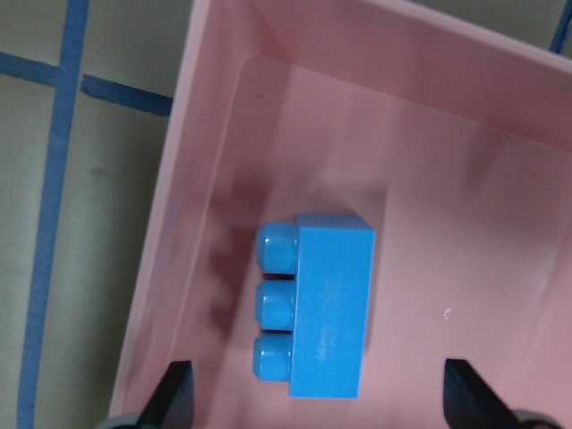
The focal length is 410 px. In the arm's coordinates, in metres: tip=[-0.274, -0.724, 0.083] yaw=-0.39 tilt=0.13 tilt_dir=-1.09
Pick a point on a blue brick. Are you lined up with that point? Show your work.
Blue brick: at (313, 315)
Spot straight below the gripper: (303, 308)
Offset right in the image ≈ 0.005 m
Offset up in the image ≈ -0.004 m
Image right, in the arm's axes = (cos(yaw), sin(yaw)) = (cos(-0.39), sin(-0.39)) = (0.925, -0.380)
Image up, in the arm's axes = (-sin(yaw), cos(yaw)) = (0.380, 0.925)
Move = offset right · image right + offset up · image up = 0.005 · (0.925, -0.380) + (-0.004) · (0.380, 0.925) = (0.003, -0.006) m
New position = tip + move = (-0.274, -0.724) + (0.003, -0.006) = (-0.271, -0.730) m
Distance to move = √(0.003² + (-0.006)²) = 0.007 m
Lined up (within 0.02 m)? 0.007 < 0.02, so yes
